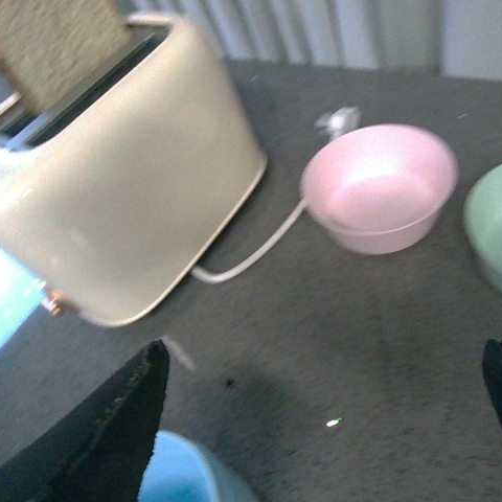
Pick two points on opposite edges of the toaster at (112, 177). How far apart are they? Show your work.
Actual size ≈ 21.1 cm
Edge pixels: (12, 256), (231, 85)
Size in pixels = √((231 - 12)² + (256 - 85)²) = 278 px
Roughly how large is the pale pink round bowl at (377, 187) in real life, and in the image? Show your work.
Actual size ≈ 11.7 cm
Edge pixels: (331, 234), (432, 133)
Size in pixels = √((432 - 331)² + (234 - 133)²) = 143 px
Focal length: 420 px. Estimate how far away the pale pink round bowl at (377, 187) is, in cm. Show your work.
Depth = focal length × actual size / size in pixels = 420 × 11.7 / 143 = 34.4 cm
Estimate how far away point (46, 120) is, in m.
0.286
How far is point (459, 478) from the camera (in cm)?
24.1
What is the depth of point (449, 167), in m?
0.312
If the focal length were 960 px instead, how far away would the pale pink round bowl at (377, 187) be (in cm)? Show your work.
Depth = focal length × actual size / size in pixels = 960 × 11.7 / 143 = 78.5 cm
